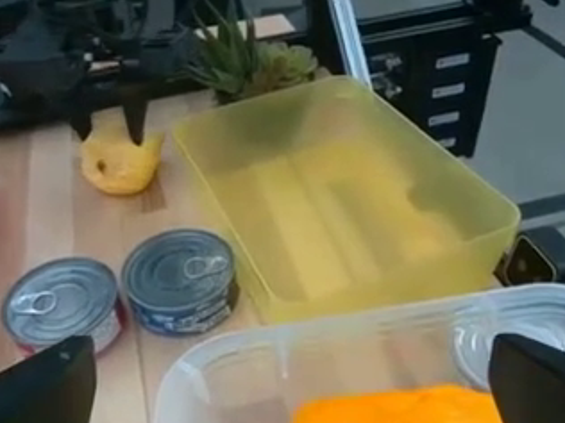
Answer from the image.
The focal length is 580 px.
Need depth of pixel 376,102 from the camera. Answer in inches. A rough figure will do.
approximately 22 inches
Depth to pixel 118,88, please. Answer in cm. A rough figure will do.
approximately 48 centimetres
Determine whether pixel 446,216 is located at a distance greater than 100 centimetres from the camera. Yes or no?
no
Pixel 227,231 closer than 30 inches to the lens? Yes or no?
yes
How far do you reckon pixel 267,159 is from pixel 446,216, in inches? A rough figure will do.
approximately 7 inches
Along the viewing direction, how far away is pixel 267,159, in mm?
approximately 582 millimetres
